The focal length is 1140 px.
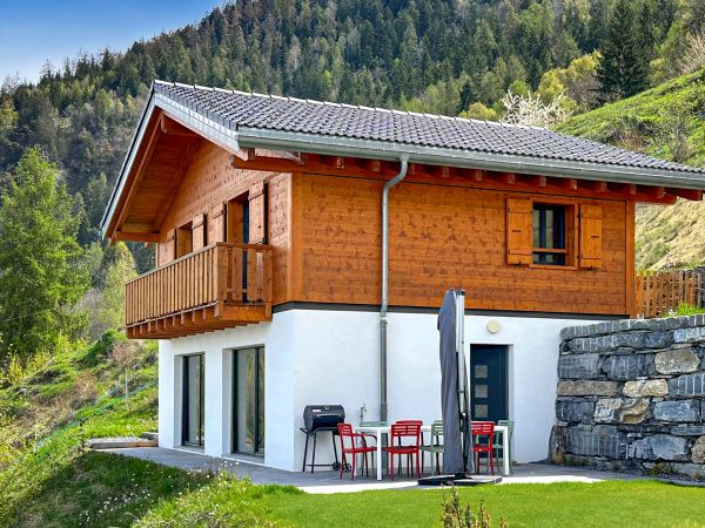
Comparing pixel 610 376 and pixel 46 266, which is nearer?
pixel 610 376

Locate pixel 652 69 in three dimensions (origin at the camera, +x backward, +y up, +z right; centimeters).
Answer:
(-6049, 1031, 1592)

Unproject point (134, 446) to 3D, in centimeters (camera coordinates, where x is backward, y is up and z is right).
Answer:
(-2372, -381, -455)

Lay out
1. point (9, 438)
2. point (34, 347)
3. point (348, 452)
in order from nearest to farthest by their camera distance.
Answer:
point (348, 452)
point (9, 438)
point (34, 347)

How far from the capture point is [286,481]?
1539 cm

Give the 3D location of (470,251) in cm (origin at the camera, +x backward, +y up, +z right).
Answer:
(-1851, 20, 192)

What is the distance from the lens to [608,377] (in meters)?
17.1

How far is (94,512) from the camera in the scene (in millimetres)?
17456

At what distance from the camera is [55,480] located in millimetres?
20602

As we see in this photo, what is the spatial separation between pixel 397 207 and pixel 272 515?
6.77 m

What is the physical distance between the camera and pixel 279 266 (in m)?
17.7

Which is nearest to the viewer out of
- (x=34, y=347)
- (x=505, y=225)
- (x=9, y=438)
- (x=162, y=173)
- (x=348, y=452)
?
(x=348, y=452)

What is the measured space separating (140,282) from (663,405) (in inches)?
452

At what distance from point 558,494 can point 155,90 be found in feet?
35.4

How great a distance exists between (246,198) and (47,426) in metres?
16.8

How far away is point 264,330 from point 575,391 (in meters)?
5.05

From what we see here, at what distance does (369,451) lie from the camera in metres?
16.0

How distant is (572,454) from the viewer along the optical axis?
1801 centimetres

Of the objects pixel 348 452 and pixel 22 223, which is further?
pixel 22 223

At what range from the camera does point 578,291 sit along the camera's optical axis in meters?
19.3

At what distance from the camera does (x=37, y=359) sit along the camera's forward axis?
150 feet

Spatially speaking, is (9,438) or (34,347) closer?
(9,438)

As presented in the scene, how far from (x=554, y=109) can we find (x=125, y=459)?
4171cm
